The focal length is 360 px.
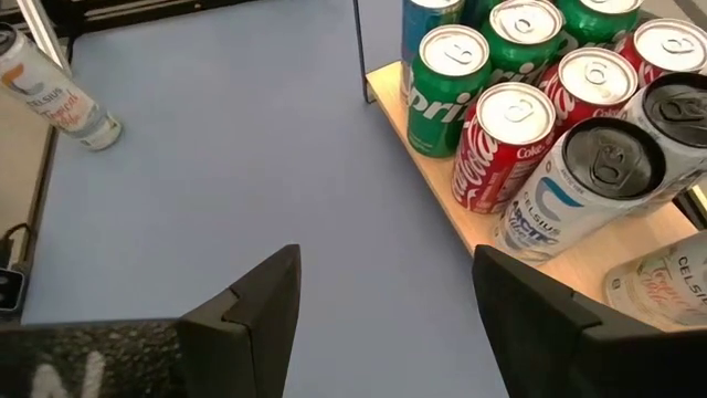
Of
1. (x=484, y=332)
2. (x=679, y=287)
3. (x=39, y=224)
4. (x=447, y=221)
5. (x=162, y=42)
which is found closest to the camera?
(x=679, y=287)

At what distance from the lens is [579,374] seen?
0.206ft

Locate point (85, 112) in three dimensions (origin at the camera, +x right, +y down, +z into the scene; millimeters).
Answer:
(-326, -107, 430)

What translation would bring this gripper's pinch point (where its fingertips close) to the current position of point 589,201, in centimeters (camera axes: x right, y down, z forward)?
(12.0, -1.8, 8.8)

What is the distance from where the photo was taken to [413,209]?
0.408 metres

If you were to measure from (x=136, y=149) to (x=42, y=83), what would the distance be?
0.397ft

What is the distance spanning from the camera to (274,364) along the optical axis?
0.255ft

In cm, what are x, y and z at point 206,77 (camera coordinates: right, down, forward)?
(-21.8, -17.9, 52.2)

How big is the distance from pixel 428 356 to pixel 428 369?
0.038 ft

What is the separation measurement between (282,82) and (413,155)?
0.234 meters

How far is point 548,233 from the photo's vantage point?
0.810 feet

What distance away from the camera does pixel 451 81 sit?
27.6 cm

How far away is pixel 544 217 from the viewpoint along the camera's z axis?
237mm

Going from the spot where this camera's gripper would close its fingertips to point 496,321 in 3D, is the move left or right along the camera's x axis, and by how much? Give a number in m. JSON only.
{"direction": "right", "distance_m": 0.025}

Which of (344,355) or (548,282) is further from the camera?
(344,355)

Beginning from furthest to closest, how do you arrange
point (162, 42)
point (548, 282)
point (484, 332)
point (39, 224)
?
1. point (162, 42)
2. point (39, 224)
3. point (484, 332)
4. point (548, 282)

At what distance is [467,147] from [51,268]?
0.479 metres

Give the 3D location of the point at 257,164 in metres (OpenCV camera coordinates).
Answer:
(-0.122, -0.046, 0.452)

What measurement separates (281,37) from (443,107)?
0.353 m

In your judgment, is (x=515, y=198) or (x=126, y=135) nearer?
(x=515, y=198)

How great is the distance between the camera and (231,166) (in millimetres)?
454

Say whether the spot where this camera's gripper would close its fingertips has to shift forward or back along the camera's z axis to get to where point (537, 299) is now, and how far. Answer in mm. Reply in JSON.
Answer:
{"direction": "back", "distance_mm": 36}

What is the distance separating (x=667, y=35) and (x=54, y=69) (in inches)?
22.71

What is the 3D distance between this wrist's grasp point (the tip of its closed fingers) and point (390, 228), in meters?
0.294

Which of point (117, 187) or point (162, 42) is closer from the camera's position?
point (117, 187)

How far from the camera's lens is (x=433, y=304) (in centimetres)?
36.2

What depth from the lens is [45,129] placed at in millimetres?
502
